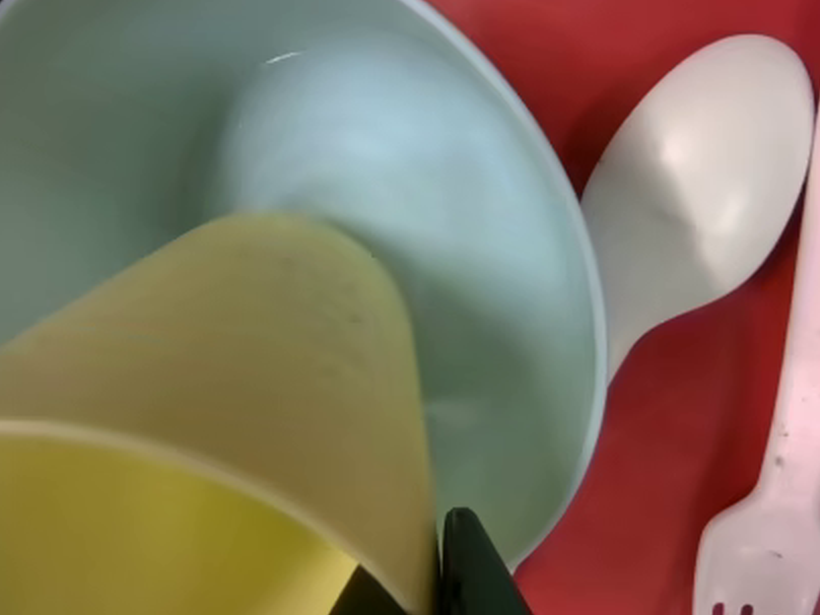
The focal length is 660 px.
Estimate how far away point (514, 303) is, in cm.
13.4
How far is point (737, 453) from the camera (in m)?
0.138
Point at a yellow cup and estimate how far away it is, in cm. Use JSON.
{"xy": [173, 400], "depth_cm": 6.6}
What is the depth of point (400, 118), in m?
0.129
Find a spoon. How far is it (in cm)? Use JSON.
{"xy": [703, 175], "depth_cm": 11.7}
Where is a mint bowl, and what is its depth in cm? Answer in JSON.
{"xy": [394, 137], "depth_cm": 13.1}
